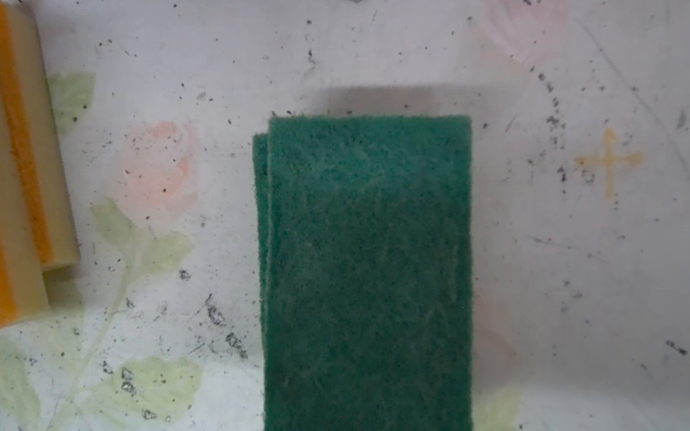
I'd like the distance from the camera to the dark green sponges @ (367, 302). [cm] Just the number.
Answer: 12.8
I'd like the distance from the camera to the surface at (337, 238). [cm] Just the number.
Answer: 13.1
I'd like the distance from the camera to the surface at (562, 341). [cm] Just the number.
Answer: 15.6
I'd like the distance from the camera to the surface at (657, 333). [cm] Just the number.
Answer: 15.4
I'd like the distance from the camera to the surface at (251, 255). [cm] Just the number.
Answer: 16.9
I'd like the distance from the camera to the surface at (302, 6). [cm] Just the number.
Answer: 18.0
